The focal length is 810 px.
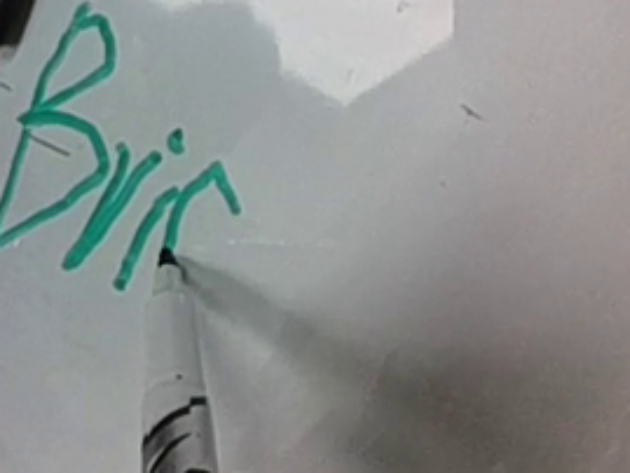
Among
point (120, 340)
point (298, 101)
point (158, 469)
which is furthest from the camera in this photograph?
point (120, 340)

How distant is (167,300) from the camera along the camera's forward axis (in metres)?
0.130

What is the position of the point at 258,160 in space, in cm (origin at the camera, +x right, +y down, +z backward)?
(-0.9, -1.2, -12.6)

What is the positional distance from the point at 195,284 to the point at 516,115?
0.060 metres

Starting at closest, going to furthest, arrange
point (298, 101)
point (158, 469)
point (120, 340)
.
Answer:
point (158, 469) → point (298, 101) → point (120, 340)

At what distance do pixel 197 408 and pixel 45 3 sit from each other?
7.1 cm

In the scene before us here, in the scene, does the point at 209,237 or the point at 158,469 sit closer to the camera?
the point at 158,469

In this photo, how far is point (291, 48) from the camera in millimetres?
119

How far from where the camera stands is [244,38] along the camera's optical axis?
0.120 meters

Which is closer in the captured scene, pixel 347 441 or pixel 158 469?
pixel 158 469

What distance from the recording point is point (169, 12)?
0.399 ft

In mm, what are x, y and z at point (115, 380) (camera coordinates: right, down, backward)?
(-37, 28, -149)

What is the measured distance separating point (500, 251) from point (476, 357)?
0.72 inches

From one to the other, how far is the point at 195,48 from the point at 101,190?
3.1 cm

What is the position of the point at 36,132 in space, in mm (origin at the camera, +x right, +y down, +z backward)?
(-49, -18, -135)

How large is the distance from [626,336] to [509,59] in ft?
0.153

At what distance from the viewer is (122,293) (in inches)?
5.57

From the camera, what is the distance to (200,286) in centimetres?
13.7

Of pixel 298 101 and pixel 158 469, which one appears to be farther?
pixel 298 101

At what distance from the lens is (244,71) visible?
0.122 m

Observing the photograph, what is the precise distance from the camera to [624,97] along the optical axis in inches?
4.30

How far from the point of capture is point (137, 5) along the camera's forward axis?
12.2 cm
